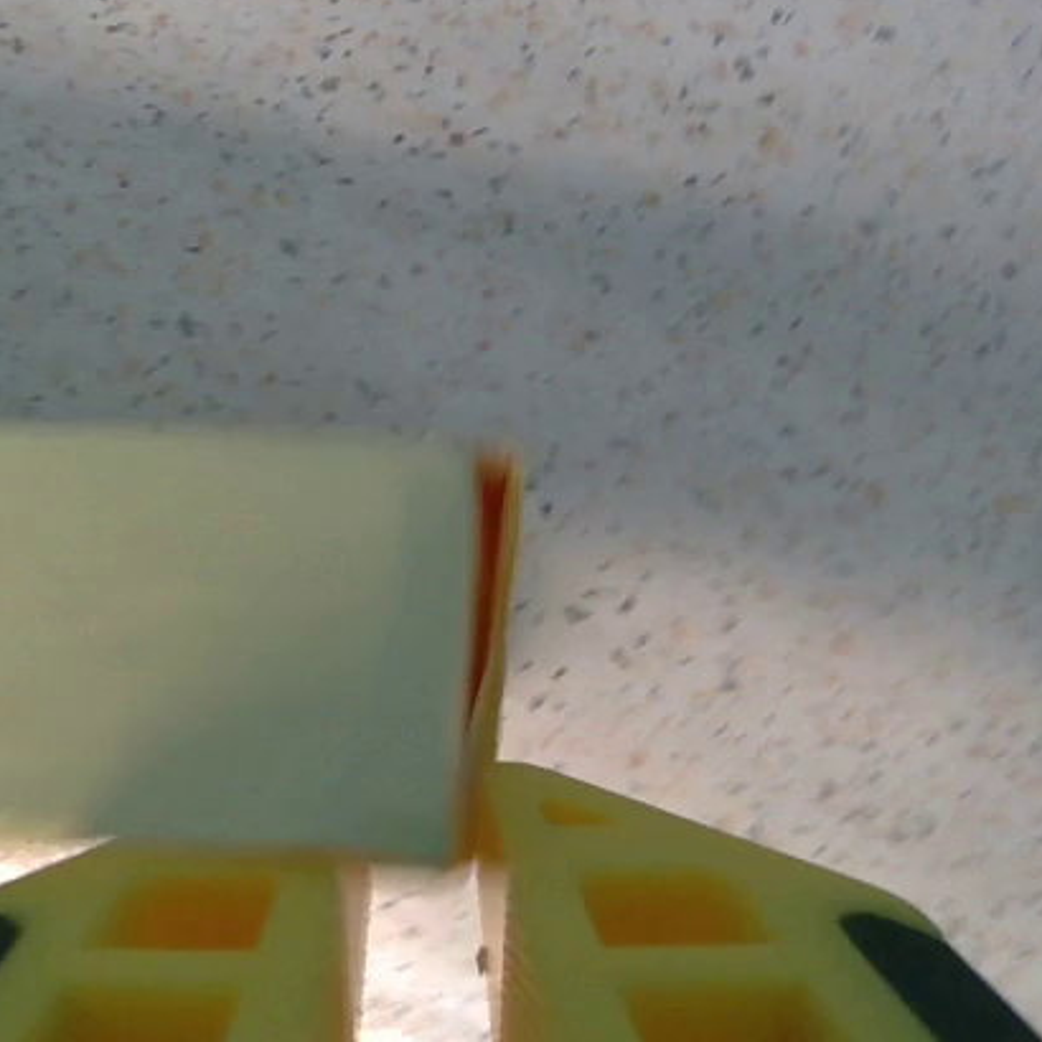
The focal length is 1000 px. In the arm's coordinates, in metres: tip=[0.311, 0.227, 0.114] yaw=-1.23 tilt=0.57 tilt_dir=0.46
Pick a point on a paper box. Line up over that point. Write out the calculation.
Paper box: pixel (24, 611)
Where the gripper would land: (420, 811)
Error right in the image ≈ -0.035 m
Error up in the image ≈ 0.020 m
Image right, in the arm's axes = (cos(yaw), sin(yaw)) = (cos(-1.23), sin(-1.23)) = (0.334, -0.942)
Image up, in the arm's axes = (-sin(yaw), cos(yaw)) = (0.942, 0.334)
Move = error right * image right + error up * image up = -0.035 * (0.334, -0.942) + 0.020 * (0.942, 0.334) = (0.007, 0.040) m
New position = tip + move = (0.311, 0.227) + (0.007, 0.040) = (0.318, 0.267) m
Distance to move = sqrt(0.007^2 + 0.040^2) = 0.041 m
Lined up before the move (within 0.02 m)? 0.041 >= 0.02, so no
